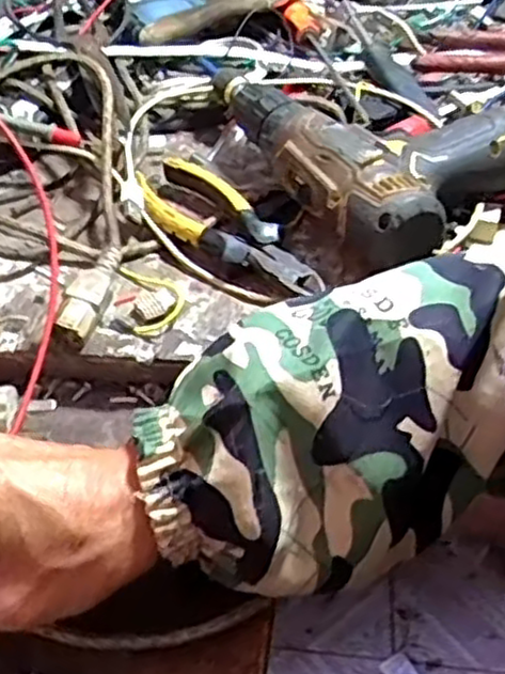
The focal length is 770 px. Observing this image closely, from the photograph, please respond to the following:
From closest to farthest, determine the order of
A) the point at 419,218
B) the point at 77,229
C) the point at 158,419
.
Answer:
the point at 158,419 → the point at 419,218 → the point at 77,229

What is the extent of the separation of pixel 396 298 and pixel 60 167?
1.040 ft

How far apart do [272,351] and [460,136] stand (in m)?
0.22

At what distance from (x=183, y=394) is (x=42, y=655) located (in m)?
0.13

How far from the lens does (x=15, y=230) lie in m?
0.47

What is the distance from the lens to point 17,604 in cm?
28.9

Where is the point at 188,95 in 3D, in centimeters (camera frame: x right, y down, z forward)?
(-4.7, -17.8, 56.6)

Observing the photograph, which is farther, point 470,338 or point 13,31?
point 13,31

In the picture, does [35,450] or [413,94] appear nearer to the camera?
[35,450]

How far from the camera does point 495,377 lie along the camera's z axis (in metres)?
0.33

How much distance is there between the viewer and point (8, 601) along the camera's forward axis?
0.29 m

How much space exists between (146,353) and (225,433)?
137mm

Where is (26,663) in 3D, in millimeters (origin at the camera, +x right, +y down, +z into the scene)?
(-97, 140, 333)

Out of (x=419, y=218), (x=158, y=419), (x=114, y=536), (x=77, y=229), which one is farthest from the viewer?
(x=77, y=229)

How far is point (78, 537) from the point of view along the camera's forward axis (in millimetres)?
291

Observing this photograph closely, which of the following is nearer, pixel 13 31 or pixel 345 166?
pixel 345 166

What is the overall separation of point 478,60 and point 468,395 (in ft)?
1.24

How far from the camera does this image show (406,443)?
1.036 feet

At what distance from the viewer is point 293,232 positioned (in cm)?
48.6

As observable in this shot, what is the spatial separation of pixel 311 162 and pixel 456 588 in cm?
92.8

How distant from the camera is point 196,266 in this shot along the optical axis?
0.46 m

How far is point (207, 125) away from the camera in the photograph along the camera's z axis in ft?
1.92

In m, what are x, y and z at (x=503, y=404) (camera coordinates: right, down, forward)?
(0.107, 0.029, 0.335)
